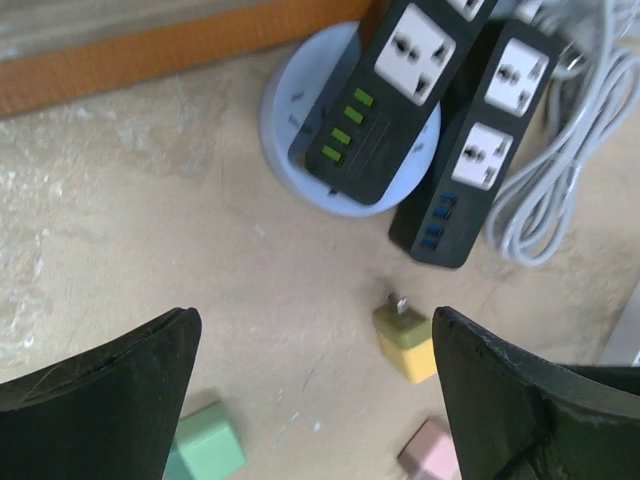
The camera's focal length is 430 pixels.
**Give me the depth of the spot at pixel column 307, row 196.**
25.1 centimetres

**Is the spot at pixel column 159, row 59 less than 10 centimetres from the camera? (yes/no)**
No

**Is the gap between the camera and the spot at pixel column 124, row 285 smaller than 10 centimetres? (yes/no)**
No

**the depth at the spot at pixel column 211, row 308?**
27.2 centimetres

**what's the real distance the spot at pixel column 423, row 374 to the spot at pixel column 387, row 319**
4.5 centimetres

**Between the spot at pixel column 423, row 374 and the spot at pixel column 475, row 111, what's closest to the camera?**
The spot at pixel column 475, row 111

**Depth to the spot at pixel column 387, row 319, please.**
30.5 centimetres

